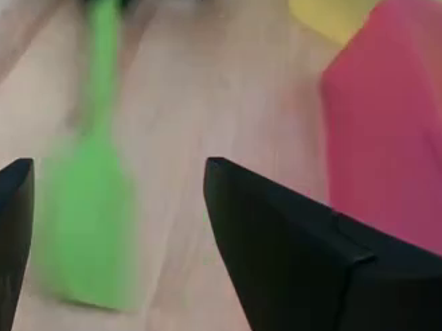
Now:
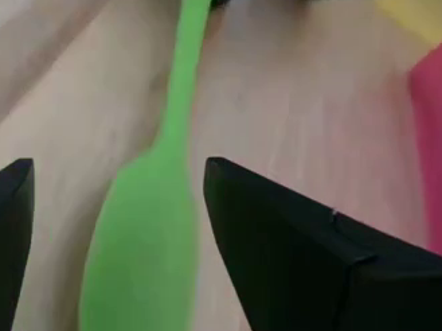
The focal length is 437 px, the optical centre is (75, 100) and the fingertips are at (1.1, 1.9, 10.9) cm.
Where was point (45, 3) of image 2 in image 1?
out of view
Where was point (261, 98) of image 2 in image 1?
[177, 113]
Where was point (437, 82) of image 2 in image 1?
[344, 80]
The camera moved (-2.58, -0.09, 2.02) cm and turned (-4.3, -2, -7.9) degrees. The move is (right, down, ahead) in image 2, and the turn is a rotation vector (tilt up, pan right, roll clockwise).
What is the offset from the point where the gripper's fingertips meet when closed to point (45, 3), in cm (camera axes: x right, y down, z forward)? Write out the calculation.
Same point in image 1: out of view, so can't triangulate
Depth by eye ~ 17.4 cm
Right of the camera = (x - centre x) * depth / focal length = (45 - 75) * 17.4 / 437 = -1.2 cm
Down from the camera = (y - centre y) * depth / focal length = (3 - 100) * 17.4 / 437 = -3.9 cm
Offset = (right, down, depth) - fingertips = (-1.2, -3.9, 17.4) - (1.1, 1.9, 10.9) = (-2.3, -5.8, 6.5) cm
Between the fingers? no
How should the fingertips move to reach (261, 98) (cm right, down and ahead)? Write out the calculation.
Same point in image 1: (177, 113)
Lens distortion: small
Corrected for the turn = (177, 113) rotated by (4.3, 2, 7.9) degrees = (193, 95)
Disparity in x = 193 - 261 = -68 px
Pixels from centre = 193 - 75 = 118 px
Depth = (focal length * move right - pixels from centre * move ahead) / disparity = (437 * (-2.58) - 118 * 2.02) / (-68) = (-1127.46 - 238.36) / (-68) = -1365.82 / (-68) = 20.1 cm
Right of the camera = (x - centre x) * depth / focal length = (261 - 75) * 20.1 / 437 = 8.6 cm
Down from the camera = (y - centre y) * depth / focal length = (98 - 100) * 20.1 / 437 = -0.1 cm
Offset = (right, down, depth) - fingertips = (8.6, -0.1, 20.1) - (1.1, 1.9, 10.9) = (7.5, -2.0, 9.2) cm
Between the fingers? no
